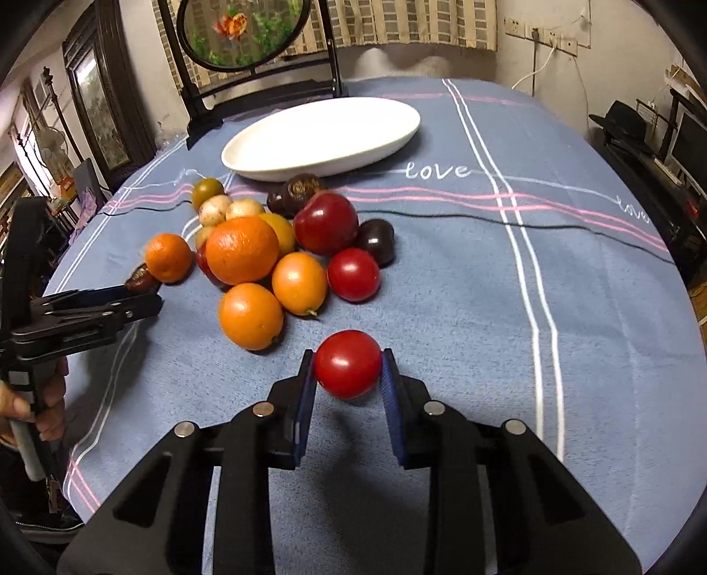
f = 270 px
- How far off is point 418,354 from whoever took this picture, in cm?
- 14.3 cm from the camera.
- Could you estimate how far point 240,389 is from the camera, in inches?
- The camera is 5.7 in from point 240,389.
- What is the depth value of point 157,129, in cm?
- Its depth is about 114.1 cm.
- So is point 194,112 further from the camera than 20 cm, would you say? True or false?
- true
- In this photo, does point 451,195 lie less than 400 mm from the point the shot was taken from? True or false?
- true
